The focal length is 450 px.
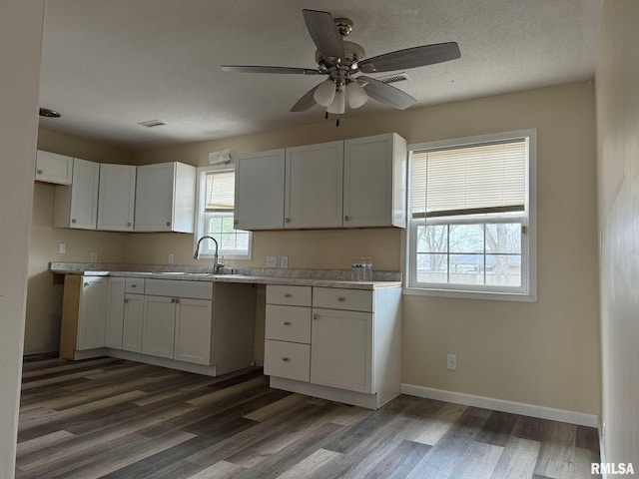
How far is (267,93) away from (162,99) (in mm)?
940

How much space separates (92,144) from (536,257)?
4.96 meters

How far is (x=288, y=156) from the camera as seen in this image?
417 centimetres

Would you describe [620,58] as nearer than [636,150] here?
No

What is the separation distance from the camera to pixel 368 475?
2.26 meters

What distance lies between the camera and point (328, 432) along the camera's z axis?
111 inches

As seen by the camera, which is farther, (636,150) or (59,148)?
(59,148)

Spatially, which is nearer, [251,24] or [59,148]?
[251,24]

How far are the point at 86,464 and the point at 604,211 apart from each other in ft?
9.48

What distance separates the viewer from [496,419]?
10.3 ft

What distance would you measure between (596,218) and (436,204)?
3.76 ft

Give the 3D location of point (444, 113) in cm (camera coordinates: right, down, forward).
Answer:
(104, -104, 373)

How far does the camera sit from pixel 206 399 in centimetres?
340

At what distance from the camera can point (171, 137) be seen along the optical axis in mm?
5055

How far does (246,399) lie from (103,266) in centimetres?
309

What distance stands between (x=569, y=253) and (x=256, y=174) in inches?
108

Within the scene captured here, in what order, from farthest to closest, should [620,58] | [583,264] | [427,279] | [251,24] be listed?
[427,279] > [583,264] > [251,24] > [620,58]

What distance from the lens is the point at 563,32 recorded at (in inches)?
101

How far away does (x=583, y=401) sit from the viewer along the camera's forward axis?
10.0ft

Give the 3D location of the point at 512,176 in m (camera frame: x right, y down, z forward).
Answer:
(1.47, -0.48, 3.44)

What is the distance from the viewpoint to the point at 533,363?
324 cm

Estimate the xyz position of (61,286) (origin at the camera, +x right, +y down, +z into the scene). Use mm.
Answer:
(-2919, 536, 5105)

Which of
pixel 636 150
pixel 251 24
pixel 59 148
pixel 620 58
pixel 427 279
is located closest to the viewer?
pixel 636 150
